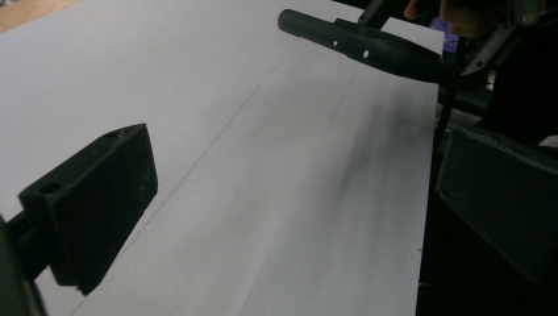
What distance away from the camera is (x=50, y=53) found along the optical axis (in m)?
0.32

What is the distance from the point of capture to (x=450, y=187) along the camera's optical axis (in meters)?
0.08

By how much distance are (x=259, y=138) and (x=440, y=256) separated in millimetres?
185

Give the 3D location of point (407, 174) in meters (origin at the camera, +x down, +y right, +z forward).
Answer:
(0.016, 0.125, 0.274)

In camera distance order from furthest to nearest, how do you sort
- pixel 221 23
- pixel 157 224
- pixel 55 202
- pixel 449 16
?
pixel 221 23
pixel 449 16
pixel 157 224
pixel 55 202

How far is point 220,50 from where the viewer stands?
14.36 inches

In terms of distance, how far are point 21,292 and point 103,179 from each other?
0.03 m

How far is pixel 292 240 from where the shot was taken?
0.22 meters

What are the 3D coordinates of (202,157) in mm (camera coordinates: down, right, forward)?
(0, -68, 256)

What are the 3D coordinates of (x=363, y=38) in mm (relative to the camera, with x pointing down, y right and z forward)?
(-51, 37, 122)

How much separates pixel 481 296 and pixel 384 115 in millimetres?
192

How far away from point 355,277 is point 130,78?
0.30 m

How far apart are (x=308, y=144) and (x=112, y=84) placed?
0.22 m

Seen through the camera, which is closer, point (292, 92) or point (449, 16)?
point (449, 16)

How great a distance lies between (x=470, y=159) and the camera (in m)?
0.08

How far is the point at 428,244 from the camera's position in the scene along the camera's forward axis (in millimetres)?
236

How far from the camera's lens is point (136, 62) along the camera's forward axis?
33.1 cm

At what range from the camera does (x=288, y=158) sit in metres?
0.27

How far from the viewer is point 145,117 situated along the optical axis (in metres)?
0.28

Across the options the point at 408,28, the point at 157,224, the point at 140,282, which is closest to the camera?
the point at 140,282

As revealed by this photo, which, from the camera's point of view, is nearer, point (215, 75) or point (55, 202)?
point (55, 202)

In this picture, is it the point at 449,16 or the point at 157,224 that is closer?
the point at 157,224

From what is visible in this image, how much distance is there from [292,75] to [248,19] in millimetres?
146
